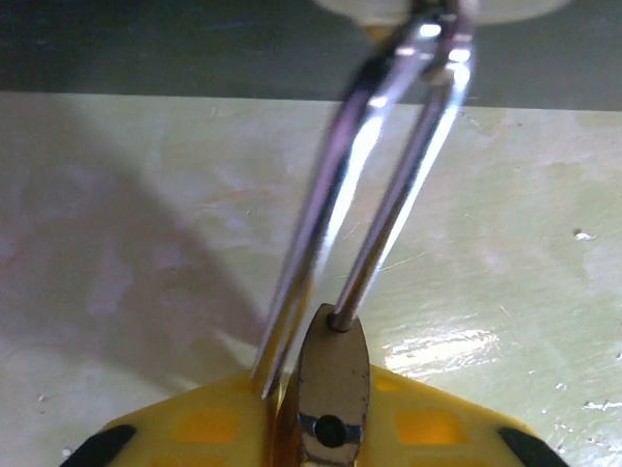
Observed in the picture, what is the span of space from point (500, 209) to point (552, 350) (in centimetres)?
4.1

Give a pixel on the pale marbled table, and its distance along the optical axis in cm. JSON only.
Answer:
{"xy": [102, 245], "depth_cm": 8.9}

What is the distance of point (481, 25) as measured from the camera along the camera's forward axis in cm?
9.6

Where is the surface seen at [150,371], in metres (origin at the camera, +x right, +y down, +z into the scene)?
(-0.037, 0.032, 0.093)

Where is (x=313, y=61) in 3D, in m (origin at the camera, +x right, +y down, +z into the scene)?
(0.001, -0.039, 0.092)

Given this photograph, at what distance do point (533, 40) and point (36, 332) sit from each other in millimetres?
134

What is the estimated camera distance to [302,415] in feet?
0.214

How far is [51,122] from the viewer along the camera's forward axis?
85 millimetres

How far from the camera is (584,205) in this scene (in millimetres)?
105

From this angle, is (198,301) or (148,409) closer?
(148,409)

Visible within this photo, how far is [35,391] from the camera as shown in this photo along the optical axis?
0.090 metres

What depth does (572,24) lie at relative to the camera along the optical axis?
100 millimetres

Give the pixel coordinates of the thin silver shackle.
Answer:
(396, 184)

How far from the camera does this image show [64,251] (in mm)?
88

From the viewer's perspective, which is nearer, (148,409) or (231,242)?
(148,409)

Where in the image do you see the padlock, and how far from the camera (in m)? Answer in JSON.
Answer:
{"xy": [330, 388], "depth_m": 0.069}

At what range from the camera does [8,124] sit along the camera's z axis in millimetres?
84

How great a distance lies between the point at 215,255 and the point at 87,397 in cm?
4.3

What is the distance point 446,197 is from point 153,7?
78mm
